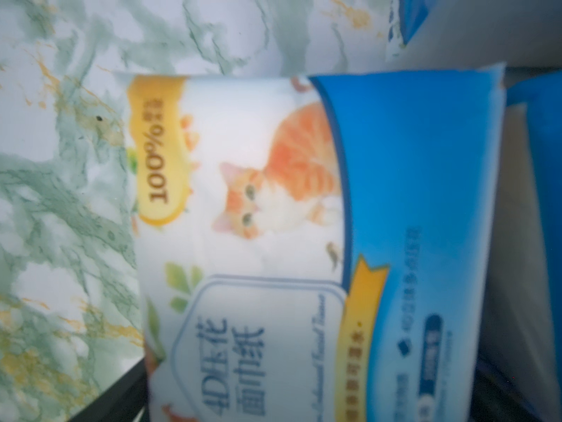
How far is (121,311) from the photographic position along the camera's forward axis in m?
0.15

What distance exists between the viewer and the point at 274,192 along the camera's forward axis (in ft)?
0.17

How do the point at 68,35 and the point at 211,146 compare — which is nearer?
the point at 211,146

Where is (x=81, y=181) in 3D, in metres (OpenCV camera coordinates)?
(-0.111, -0.016, 0.140)

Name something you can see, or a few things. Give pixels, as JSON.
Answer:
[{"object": "orange cat", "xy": [274, 218]}]

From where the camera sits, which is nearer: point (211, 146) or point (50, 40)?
point (211, 146)

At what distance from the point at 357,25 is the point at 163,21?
0.306 feet

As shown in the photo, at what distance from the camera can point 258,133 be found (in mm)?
51

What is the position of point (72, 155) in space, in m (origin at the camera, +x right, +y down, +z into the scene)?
(-0.114, -0.029, 0.138)

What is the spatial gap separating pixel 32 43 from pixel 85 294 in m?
0.13

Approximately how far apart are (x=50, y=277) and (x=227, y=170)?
0.17m

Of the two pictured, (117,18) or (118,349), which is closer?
(117,18)

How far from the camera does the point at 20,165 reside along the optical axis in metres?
0.14

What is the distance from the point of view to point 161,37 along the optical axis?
0.12 meters

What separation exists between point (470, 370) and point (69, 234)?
19.2 centimetres

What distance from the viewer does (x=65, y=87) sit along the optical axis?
131mm

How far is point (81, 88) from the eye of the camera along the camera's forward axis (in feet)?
0.43

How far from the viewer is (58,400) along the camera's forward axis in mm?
170
